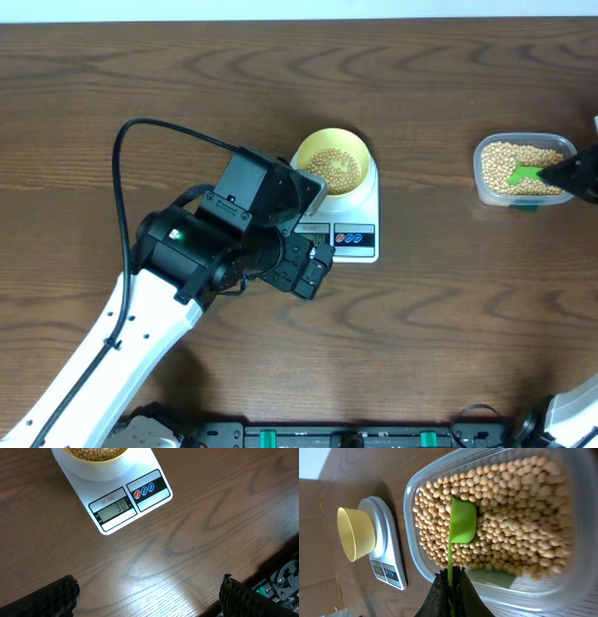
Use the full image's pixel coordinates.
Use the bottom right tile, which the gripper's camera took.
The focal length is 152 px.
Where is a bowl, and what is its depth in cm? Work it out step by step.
Position in the image: (356, 532)
Edge pixels: (349, 508), (364, 555)
Apparent span = √((364 − 349)² + (555 − 508)²) = 49 px
True span ≈ 10.1 cm
Distance from the camera = focal length × true span / apparent span = 152 × 10.1 / 49 = 31.3 cm
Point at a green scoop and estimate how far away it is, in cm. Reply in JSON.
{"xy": [462, 521], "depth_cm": 13.2}
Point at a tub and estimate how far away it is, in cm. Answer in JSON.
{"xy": [421, 563], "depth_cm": 17.3}
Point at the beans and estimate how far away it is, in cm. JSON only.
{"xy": [518, 518], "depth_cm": 12.3}
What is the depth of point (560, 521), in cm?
10.0
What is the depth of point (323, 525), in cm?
91.3
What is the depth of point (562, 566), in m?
0.099
